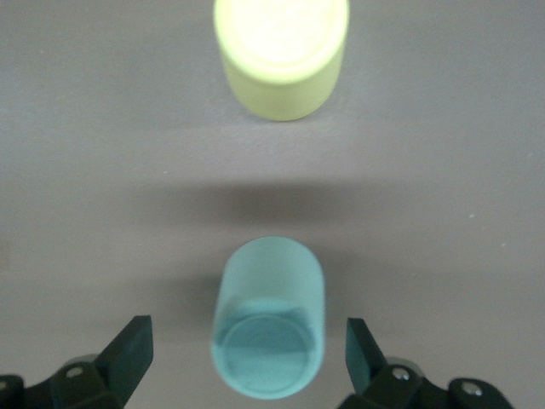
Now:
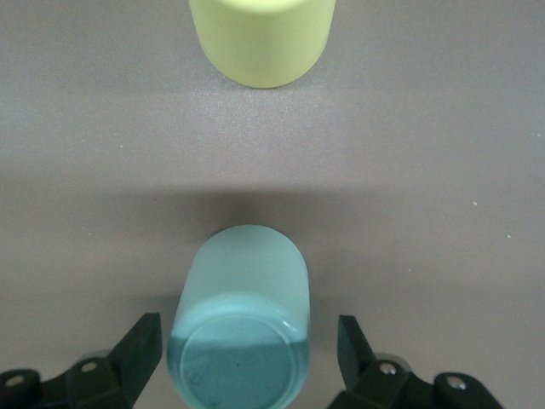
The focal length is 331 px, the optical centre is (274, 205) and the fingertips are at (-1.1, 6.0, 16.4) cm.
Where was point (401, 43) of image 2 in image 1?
[403, 79]
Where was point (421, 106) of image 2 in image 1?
[422, 132]
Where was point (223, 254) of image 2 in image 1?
[251, 261]
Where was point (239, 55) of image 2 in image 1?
[263, 104]
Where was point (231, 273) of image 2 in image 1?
[258, 279]
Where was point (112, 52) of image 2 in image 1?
[157, 94]
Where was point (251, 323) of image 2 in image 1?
[275, 322]
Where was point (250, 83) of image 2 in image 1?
[272, 117]
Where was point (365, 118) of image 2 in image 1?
[371, 144]
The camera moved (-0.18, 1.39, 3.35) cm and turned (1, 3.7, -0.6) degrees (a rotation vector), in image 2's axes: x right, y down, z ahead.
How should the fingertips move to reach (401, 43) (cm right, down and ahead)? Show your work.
Match in image 1: (403, 79)
Lens distortion: small
With the camera's turn undone = (403, 79) rotated by (-1, -3.7, 0.6) degrees = (379, 90)
Shift in y = 90 - 43 = 47 px
Pixels from centre = 90 - 205 = -115 px
Depth = (focal length × move down - pixels from centre × move ahead) / shift = (331 × 1.39 - (-115) × 3.35) / 47 = (460.09 - (-385.25)) / 47 = 845.34 / 47 = 18.0 cm
Right of the camera ≈ 7.0 cm
Down from the camera ≈ -9.0 cm
Offset = (right, down, depth) - fingertips = (7.0, -9.0, 18.0) - (-1.1, 6.0, 16.4) = (8.1, -15.0, 1.6) cm
Between the fingers? no
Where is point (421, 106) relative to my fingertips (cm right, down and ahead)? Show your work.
Match in image 1: (422, 132)
Lens distortion: small
With the camera's turn undone = (422, 132) rotated by (-1, -3.7, 0.6) degrees = (397, 141)
Shift in y = 141 - 106 = 35 px
Pixels from centre = 141 - 205 = -64 px
Depth = (focal length × move down - pixels from centre × move ahead) / shift = (331 × 1.39 - (-64) × 3.35) / 35 = (460.09 - (-214.4)) / 35 = 674.49 / 35 = 19.3 cm
Right of the camera = (x - centre x) × depth / focal length = (421 - 274) × 19.3 / 331 = 8.6 cm
Down from the camera = (y - centre y) × depth / focal length = (106 - 205) × 19.3 / 331 = -5.8 cm
Offset = (right, down, depth) - fingertips = (8.6, -5.8, 19.3) - (-1.1, 6.0, 16.4) = (9.7, -11.8, 2.9) cm
Between the fingers? no
